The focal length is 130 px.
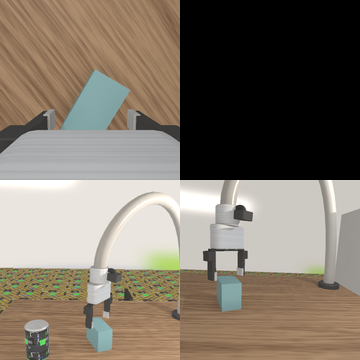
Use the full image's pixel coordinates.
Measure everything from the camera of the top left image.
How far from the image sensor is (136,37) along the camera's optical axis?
231 millimetres

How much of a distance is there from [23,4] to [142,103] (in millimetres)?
281

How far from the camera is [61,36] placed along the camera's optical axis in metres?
0.227

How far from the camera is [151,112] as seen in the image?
0.808 ft

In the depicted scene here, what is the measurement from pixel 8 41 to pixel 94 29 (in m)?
0.157

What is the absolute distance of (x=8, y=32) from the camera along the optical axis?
0.732 feet

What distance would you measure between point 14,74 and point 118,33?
0.205m

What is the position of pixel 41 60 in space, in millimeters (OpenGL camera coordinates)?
(-88, 54, -230)

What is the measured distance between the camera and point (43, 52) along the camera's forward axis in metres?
0.229

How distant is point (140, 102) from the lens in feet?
0.800

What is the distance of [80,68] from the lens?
0.234 m

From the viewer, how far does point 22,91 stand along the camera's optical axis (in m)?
0.234

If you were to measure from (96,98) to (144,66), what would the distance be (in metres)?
0.130

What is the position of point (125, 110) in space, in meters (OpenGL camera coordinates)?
(0.068, -0.040, -0.244)
